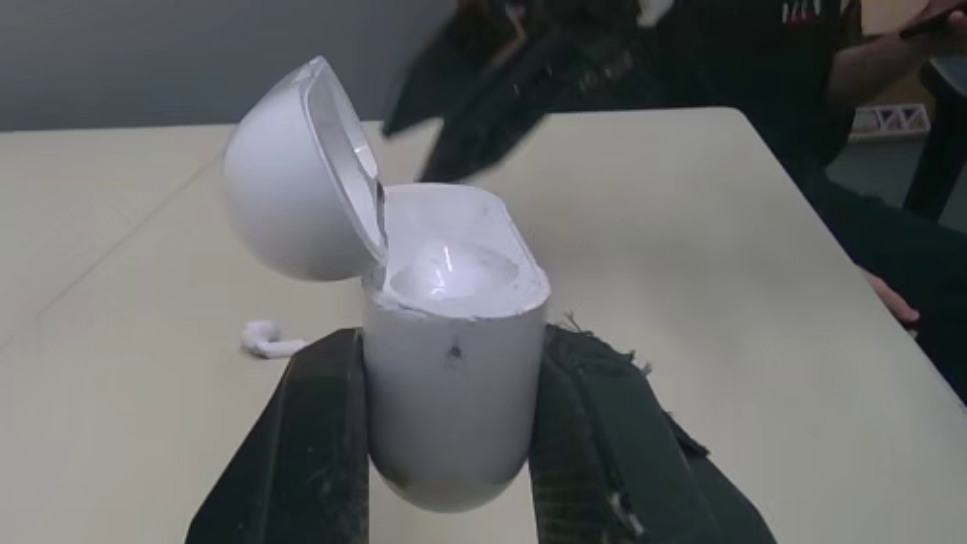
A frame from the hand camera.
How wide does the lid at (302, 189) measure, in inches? 0.7 inches.
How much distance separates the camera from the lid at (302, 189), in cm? 8.1 centimeters.
